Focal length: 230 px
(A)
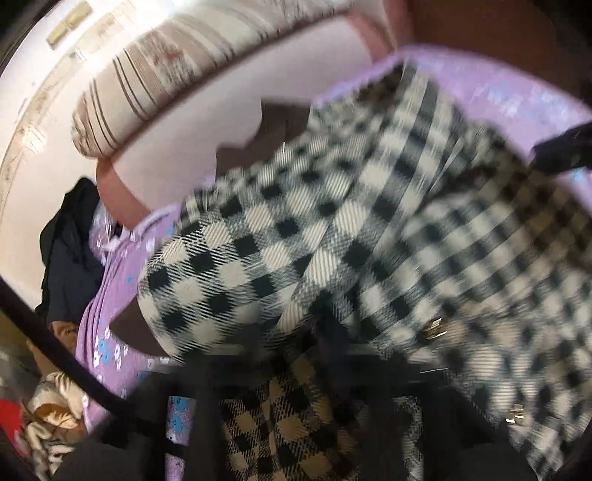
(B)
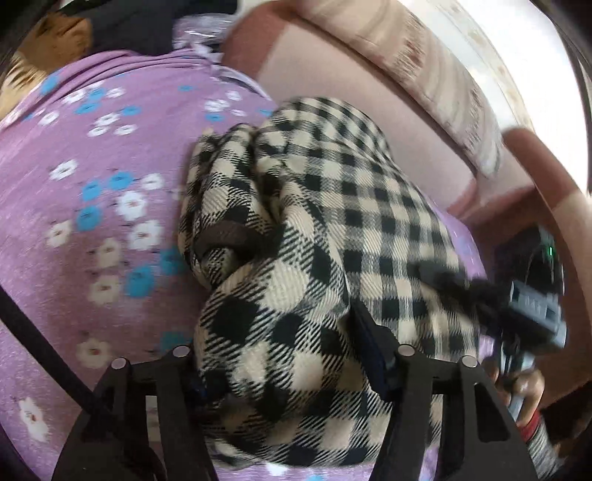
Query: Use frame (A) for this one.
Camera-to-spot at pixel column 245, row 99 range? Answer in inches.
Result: 14.8 inches
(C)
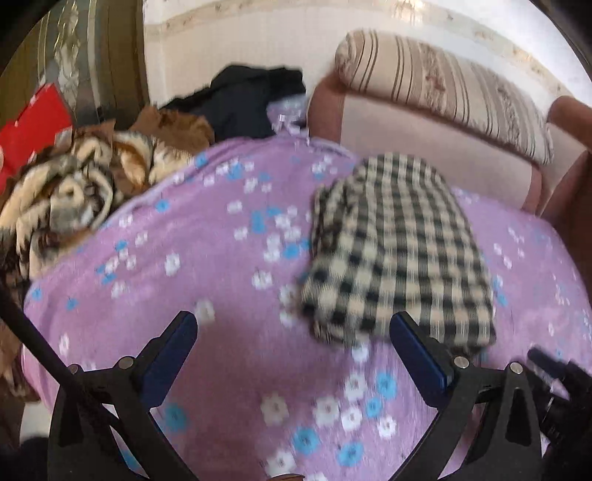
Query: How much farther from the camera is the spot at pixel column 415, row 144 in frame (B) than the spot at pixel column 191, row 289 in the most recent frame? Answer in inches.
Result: 7.9 inches
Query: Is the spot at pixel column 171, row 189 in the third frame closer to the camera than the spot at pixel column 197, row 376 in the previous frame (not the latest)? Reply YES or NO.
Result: NO
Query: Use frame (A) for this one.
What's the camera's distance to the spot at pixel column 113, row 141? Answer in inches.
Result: 12.2 inches
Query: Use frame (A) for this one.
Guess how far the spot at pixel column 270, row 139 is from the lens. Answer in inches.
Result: 11.3 inches
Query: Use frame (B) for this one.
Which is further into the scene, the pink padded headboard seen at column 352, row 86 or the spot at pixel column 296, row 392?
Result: the pink padded headboard seen at column 352, row 86
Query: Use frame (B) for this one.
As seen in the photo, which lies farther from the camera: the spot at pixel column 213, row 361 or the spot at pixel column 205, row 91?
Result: the spot at pixel column 205, row 91
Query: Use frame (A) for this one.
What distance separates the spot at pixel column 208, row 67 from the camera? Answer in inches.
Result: 12.2 inches
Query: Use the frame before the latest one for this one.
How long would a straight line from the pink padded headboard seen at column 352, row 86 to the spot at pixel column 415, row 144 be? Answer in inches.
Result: 8.0 inches
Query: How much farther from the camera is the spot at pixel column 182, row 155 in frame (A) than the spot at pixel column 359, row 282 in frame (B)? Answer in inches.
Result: 10.0 inches
